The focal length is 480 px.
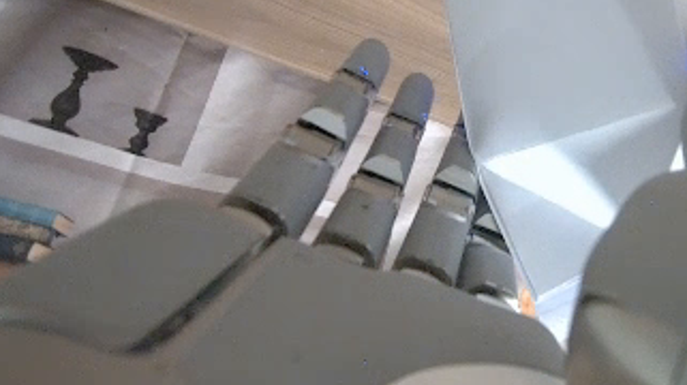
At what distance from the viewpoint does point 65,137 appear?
536 mm

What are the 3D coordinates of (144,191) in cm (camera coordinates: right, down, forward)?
(-18.1, -0.4, 53.8)

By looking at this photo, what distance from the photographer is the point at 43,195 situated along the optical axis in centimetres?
52.6

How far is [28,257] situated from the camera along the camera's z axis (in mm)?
516

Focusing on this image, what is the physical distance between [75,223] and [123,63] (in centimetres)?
15.0

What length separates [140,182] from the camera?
1.771 feet

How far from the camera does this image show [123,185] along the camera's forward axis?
53.8 cm

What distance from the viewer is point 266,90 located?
57.2 centimetres

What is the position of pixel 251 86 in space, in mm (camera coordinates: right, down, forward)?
(-93, -109, 571)

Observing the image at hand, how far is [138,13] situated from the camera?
562mm

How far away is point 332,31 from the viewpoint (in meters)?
0.457

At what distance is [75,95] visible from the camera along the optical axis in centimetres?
54.3

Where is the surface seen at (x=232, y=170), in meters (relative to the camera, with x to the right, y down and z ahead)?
(-0.107, -0.024, 0.552)

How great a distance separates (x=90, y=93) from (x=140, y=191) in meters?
0.100
